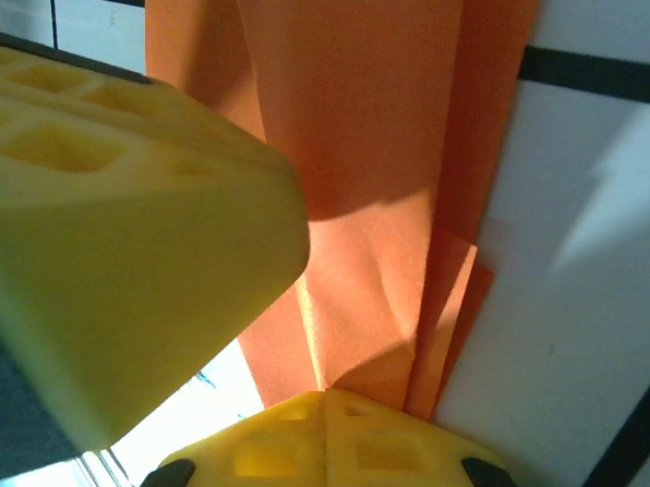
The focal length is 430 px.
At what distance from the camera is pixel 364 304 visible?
0.079 m

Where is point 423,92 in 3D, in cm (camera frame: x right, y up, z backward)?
(1.5, 2.2, -6.4)

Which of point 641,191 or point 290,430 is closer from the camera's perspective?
point 641,191

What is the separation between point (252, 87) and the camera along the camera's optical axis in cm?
9.0

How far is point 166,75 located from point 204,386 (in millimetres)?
89

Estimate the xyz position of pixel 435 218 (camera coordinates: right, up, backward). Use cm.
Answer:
(1.7, 0.4, -6.8)

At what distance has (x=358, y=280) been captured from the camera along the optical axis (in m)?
0.079

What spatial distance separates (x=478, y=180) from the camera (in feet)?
0.205

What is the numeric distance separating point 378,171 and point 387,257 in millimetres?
15

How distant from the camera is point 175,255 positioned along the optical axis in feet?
0.156

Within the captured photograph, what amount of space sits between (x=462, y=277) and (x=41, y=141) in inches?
2.31

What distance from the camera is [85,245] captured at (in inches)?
1.61

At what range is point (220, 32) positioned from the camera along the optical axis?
0.307ft

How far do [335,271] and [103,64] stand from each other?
0.055 metres

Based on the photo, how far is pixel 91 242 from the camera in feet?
0.135

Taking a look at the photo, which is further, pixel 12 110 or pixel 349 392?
pixel 349 392

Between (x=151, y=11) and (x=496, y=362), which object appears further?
(x=151, y=11)
